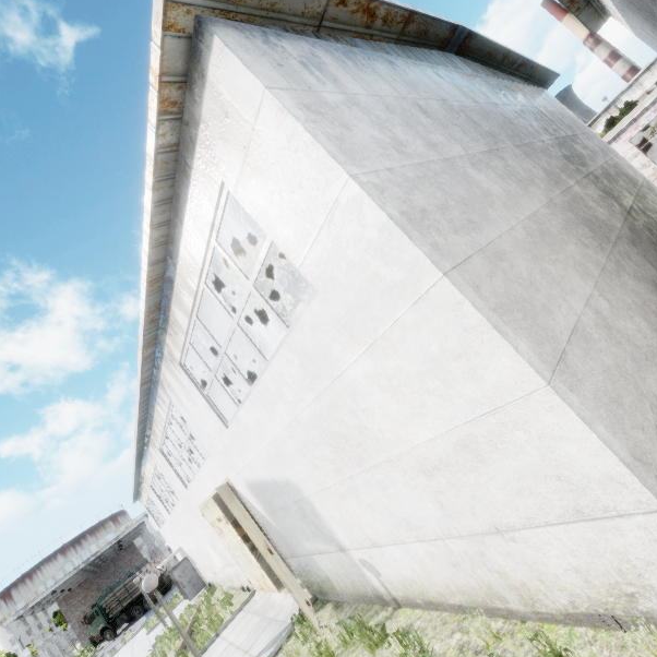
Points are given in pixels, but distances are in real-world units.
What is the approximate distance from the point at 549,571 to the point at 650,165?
1031 inches

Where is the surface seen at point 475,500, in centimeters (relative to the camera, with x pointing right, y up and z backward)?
(177, -208, -417)

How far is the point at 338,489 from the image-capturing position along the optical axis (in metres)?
6.20

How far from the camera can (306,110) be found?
3900 millimetres

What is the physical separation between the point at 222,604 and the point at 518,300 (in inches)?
711

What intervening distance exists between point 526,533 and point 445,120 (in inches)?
245

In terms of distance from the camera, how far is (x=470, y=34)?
9486 millimetres

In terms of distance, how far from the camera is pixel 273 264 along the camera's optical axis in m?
11.6

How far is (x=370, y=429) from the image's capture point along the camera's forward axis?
4.93m

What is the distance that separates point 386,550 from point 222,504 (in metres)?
28.4

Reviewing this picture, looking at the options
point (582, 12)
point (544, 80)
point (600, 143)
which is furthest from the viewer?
point (544, 80)

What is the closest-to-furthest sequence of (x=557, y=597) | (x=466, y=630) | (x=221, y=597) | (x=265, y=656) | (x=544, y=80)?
(x=557, y=597) < (x=466, y=630) < (x=265, y=656) < (x=544, y=80) < (x=221, y=597)

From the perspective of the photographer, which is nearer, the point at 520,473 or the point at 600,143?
the point at 520,473

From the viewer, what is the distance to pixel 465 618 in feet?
16.9

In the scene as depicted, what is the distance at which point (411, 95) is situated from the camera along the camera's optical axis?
595 cm

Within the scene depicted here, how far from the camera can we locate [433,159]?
4.79 m

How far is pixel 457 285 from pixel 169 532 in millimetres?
27311

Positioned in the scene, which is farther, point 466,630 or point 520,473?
point 466,630

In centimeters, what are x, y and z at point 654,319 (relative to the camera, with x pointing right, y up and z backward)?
(489, 13, -524)

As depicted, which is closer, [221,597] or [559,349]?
[559,349]

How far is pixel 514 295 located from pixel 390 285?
1.32m

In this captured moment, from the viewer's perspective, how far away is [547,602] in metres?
4.08

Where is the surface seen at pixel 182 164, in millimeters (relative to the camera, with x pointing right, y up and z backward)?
(-2191, 2461, -5307)
